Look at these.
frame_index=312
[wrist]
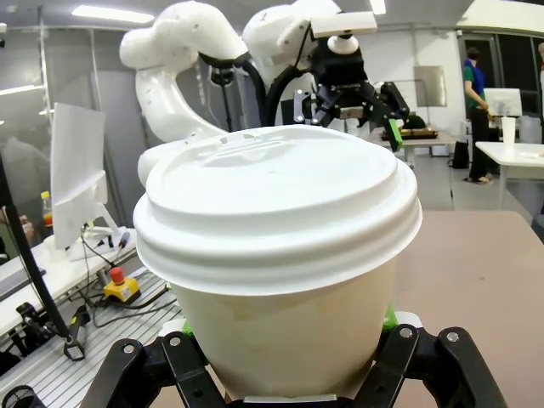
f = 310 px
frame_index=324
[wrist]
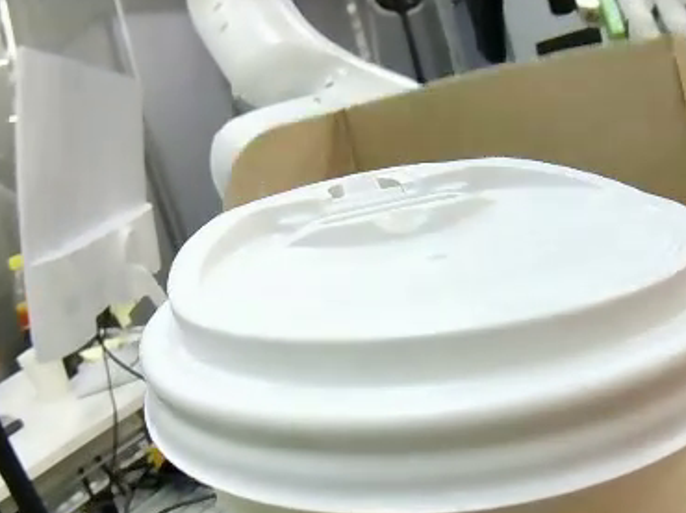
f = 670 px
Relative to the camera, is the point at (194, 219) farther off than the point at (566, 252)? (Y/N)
Y

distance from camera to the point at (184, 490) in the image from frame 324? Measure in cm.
Somewhere near 81 cm.

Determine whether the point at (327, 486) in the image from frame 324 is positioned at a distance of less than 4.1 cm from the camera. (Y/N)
N

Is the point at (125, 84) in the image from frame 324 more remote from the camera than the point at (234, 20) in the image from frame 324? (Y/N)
Y

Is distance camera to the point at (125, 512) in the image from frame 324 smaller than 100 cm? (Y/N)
Y

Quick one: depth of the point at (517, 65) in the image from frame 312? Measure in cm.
I'd estimate 411 cm.

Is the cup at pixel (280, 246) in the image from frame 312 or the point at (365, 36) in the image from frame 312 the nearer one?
That's the cup at pixel (280, 246) in the image from frame 312.

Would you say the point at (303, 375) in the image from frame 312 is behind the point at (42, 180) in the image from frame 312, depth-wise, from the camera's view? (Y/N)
N

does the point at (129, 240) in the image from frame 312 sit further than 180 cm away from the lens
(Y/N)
N

